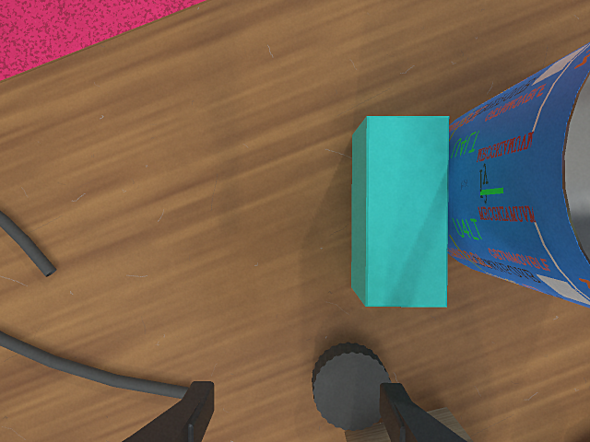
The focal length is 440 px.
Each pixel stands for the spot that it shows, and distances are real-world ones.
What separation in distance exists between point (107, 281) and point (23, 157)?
0.07 meters

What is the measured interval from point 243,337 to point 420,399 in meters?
0.08

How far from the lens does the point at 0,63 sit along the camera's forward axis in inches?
41.55

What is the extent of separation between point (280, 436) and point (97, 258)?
113mm

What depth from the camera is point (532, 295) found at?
0.20m

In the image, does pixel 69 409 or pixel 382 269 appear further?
pixel 69 409

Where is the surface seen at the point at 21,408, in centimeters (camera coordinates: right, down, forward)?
(-12.1, 8.3, 19.6)

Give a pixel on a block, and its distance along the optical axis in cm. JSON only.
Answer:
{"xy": [400, 211], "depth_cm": 15.4}

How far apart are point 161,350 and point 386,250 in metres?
0.11

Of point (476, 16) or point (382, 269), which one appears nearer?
point (382, 269)

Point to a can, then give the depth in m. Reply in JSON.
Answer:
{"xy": [526, 182], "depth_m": 0.102}

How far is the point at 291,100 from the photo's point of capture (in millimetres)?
193

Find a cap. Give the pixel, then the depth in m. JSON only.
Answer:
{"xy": [348, 386], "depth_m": 0.182}

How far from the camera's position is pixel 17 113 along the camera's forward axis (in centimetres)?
19.3

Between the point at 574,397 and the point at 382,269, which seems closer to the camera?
the point at 382,269

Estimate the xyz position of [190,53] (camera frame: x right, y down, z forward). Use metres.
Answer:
(-0.045, -0.073, 0.193)

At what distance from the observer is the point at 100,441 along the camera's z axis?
0.20m

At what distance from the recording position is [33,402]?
0.20 m

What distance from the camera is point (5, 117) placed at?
193mm

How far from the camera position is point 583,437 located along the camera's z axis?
0.645 feet
